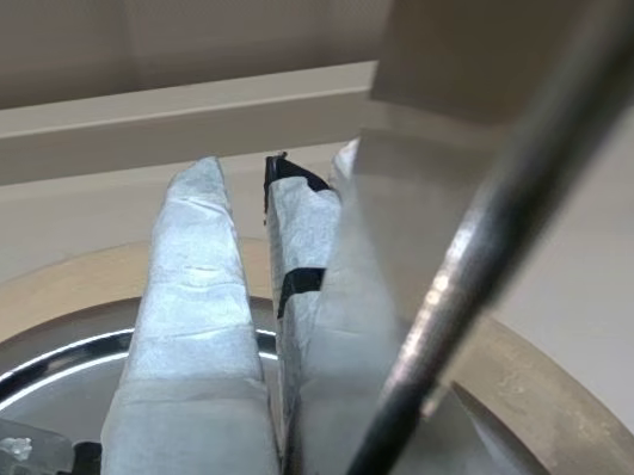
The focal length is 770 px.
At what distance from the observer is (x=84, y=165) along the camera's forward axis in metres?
0.282

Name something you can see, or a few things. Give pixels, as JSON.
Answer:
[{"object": "long steel ladle handle", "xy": [496, 264]}]

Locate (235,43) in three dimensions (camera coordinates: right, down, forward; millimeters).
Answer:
(-30, -71, 279)

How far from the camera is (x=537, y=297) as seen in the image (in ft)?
0.916

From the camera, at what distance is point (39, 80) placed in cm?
27.4

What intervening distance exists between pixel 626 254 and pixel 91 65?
0.202 meters

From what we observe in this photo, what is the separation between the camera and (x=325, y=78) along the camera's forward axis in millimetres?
285

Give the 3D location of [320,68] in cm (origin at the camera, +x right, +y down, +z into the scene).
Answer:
(0.1, -6.3, 28.8)

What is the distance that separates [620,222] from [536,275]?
39 millimetres

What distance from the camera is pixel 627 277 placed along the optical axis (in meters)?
0.285

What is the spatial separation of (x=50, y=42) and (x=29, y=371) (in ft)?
0.378

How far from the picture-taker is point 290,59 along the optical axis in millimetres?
292

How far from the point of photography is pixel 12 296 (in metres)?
0.247

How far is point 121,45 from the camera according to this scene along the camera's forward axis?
269 mm

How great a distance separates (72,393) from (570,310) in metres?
0.167
